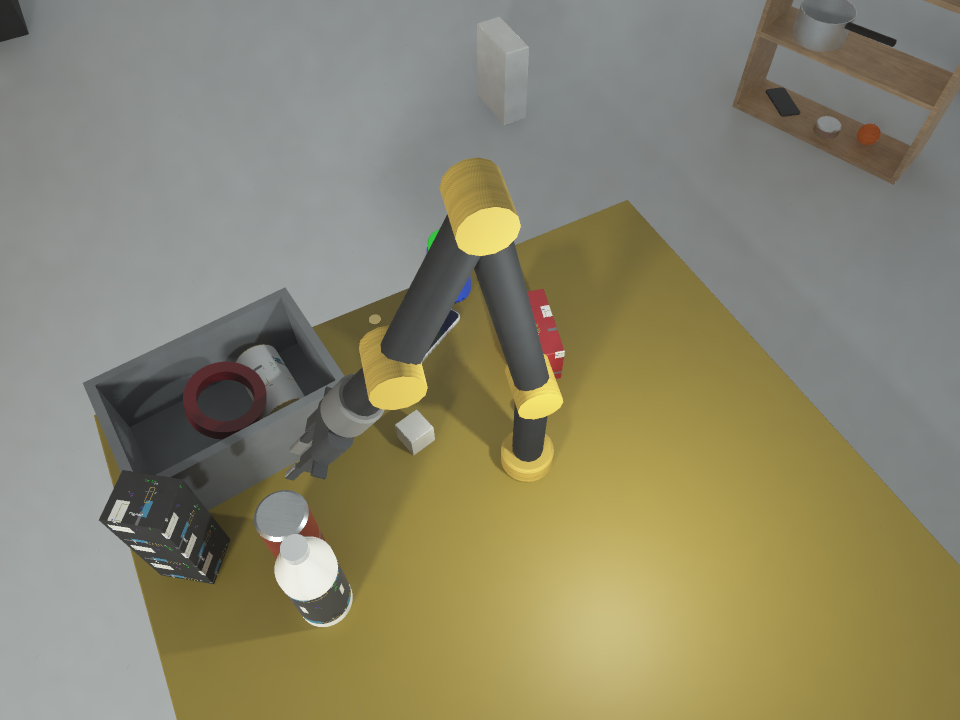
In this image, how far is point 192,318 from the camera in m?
2.17

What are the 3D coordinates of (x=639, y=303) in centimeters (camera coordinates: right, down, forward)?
(26.3, -9.3, 122.8)

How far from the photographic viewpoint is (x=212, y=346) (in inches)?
42.55

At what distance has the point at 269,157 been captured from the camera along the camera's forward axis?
2551mm

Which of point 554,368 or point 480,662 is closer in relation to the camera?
point 480,662

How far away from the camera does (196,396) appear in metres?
1.01

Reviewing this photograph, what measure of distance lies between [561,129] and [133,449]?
6.552 feet

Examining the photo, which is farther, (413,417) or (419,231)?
(419,231)

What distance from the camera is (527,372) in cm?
83.6

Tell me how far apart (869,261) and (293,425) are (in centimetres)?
195.0

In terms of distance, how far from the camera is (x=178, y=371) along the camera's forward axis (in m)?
1.08

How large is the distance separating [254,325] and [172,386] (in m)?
0.15

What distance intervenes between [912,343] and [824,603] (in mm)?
1425

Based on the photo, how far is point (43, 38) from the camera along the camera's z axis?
2954 millimetres

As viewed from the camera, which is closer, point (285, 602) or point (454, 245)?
point (454, 245)

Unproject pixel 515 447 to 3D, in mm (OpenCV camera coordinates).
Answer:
(48, 119, 1015)

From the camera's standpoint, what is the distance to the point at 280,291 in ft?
3.59
